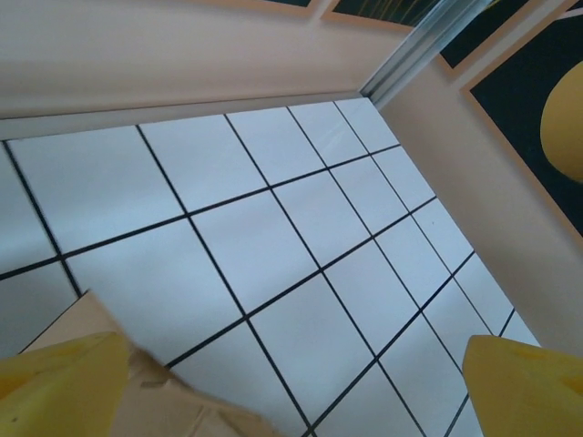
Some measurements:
the spot at (479, 72) z-depth (centimeters): 53.4
nearer the camera, the spot at (121, 165) or the spot at (404, 287): spot at (121, 165)
the spot at (32, 179) depth from viewpoint (centimeters): 25.5
camera depth of the spot at (372, 411) (centimeters): 31.7
the spot at (271, 288) distance from viewpoint (centimeters): 32.2
the spot at (417, 58) depth (from camera) (centimeters): 57.1
